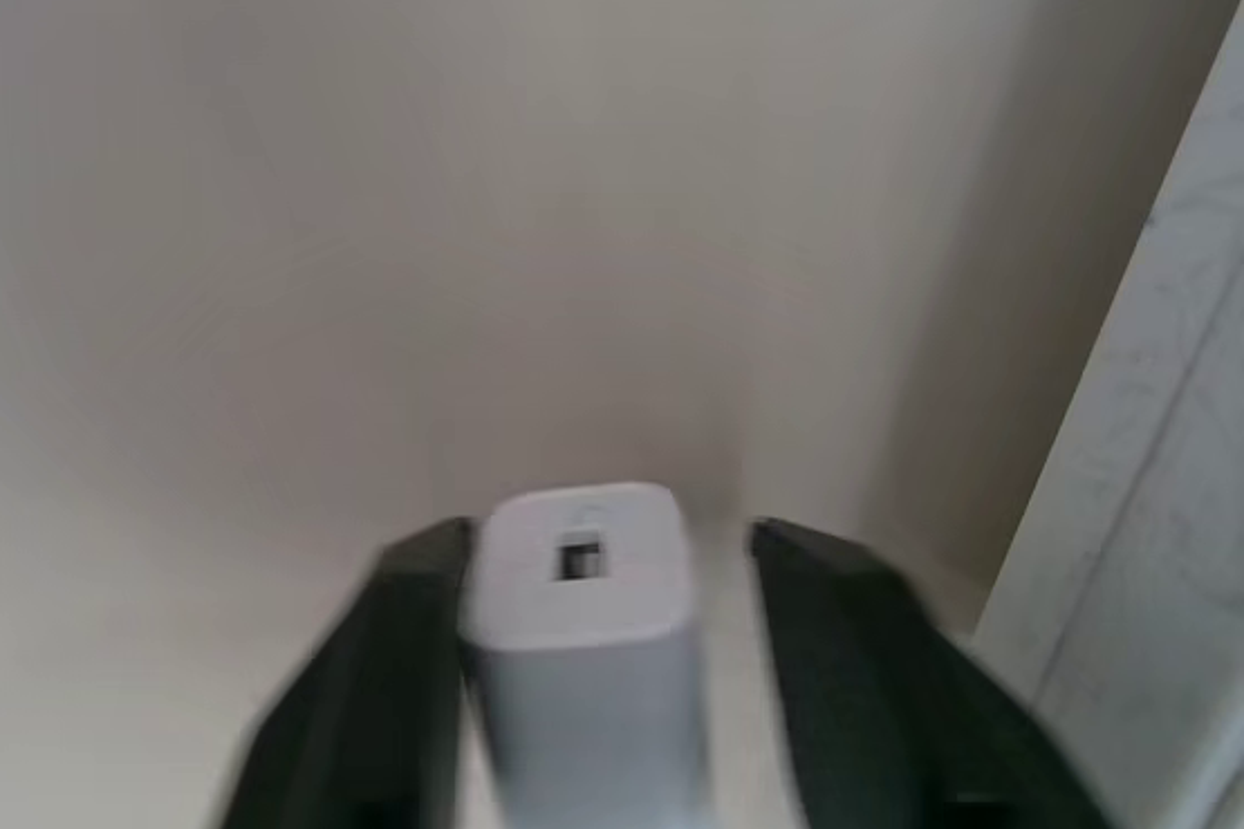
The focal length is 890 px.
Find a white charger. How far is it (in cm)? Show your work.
Position in the image: (590, 680)
Opposite edges: (490, 760), (706, 740)
Apparent span = √((706 - 490)² + (760 - 740)²) = 217 px
Physical span ≈ 2.2 cm
Depth = focal length · physical span / apparent span = 890 · 2.2 / 217 = 9.0 cm
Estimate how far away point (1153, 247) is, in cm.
8.5
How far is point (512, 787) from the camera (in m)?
0.09
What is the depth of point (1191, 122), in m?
0.08
